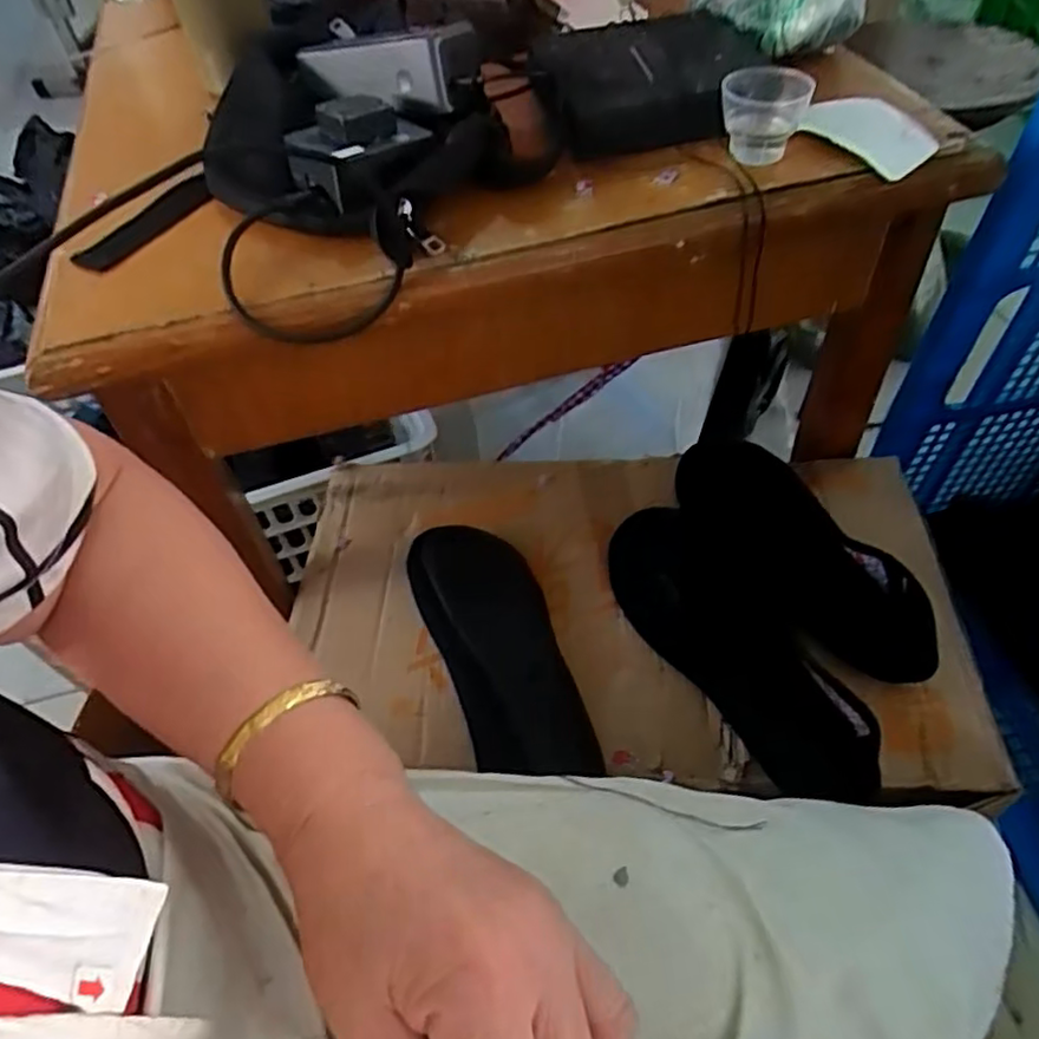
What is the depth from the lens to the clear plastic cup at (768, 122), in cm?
50.6
